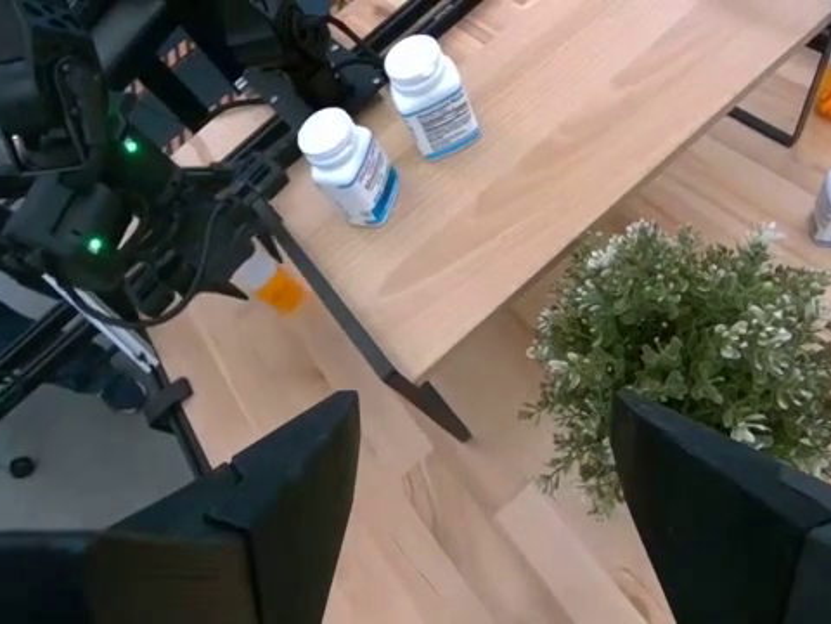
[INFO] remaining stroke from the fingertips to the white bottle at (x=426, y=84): 32 cm
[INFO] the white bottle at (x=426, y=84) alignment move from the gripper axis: Left: 2 cm, up: 7 cm
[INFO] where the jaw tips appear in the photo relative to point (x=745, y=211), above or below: Below
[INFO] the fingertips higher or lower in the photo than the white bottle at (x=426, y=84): Lower
